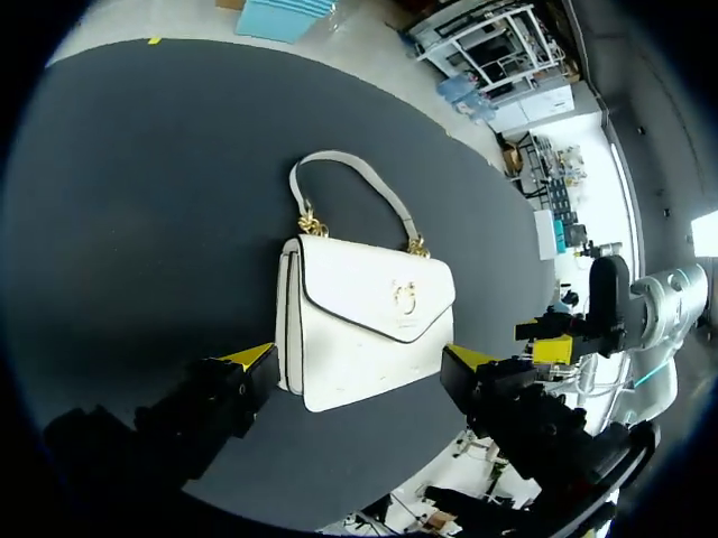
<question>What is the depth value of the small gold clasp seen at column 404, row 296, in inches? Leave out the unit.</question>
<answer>9</answer>
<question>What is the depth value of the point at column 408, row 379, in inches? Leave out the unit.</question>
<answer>9</answer>
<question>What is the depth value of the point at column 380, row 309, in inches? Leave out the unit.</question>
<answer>8</answer>
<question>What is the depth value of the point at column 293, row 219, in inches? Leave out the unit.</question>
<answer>9</answer>
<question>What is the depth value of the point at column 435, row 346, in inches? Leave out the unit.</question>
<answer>10</answer>
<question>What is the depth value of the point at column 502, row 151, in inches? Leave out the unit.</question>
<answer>155</answer>
